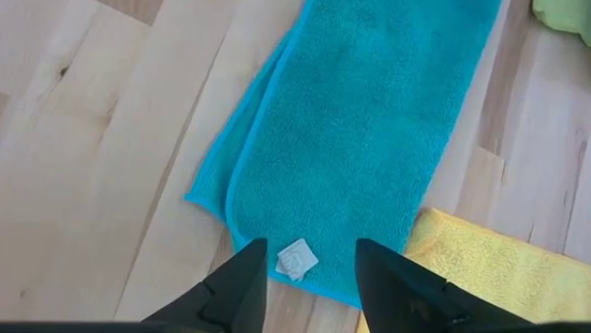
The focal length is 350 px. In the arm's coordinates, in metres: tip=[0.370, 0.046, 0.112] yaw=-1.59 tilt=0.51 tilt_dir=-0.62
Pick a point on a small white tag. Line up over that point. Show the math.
Small white tag: pixel (298, 259)
Spot straight below the gripper: (238, 230)
Offset right in the image ≈ 0.040 m
Offset up in the image ≈ -0.019 m
Image right, in the arm's axes = (cos(yaw), sin(yaw)) = (cos(-1.59), sin(-1.59)) = (-0.019, -1.000)
Image up, in the arm's axes = (-sin(yaw), cos(yaw)) = (1.000, -0.019)
Move = offset right · image right + offset up · image up = 0.040 · (-0.019, -1.000) + (-0.019) · (1.000, -0.019) = (-0.020, -0.040) m
Target = tip + move = (0.370, 0.046) + (-0.020, -0.040) = (0.350, 0.006) m
Length of the move = √((-0.020)² + (-0.040)²) = 0.045 m
Lined up to begin with (within 0.02 m)? 0.045 ≥ 0.02, so no
